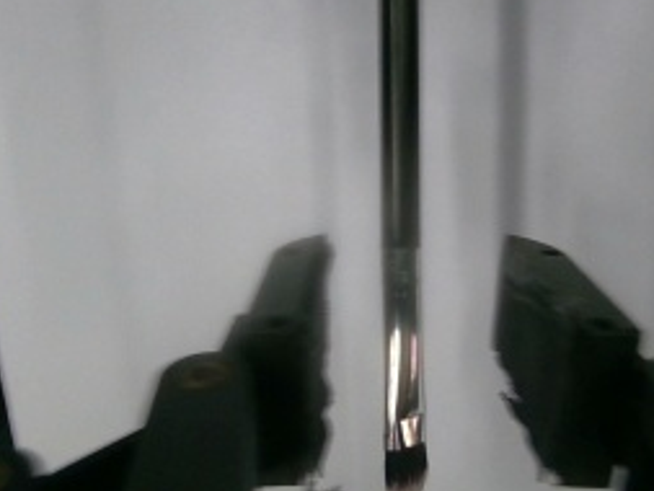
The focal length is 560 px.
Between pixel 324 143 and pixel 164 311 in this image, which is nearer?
pixel 324 143

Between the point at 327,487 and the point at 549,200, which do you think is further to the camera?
the point at 327,487

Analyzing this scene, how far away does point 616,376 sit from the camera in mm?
71

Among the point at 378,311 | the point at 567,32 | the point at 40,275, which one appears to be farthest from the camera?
the point at 40,275

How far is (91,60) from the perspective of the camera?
199 mm

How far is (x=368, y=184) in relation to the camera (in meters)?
0.183

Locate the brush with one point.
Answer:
[404,337]

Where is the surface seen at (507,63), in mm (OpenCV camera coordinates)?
(55, -55, 168)

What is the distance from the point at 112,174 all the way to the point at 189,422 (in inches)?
6.23

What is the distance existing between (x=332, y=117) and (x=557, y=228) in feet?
0.261

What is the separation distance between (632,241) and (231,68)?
13.9 centimetres

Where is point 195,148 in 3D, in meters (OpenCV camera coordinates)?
(-0.045, -0.033, 0.195)

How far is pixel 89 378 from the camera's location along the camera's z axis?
0.717 ft

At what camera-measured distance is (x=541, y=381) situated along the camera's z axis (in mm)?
80

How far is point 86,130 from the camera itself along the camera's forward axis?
20.3cm

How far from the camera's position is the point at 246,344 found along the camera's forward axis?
0.078 m

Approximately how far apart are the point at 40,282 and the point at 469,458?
170 mm

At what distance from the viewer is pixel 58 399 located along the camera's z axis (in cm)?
22.3
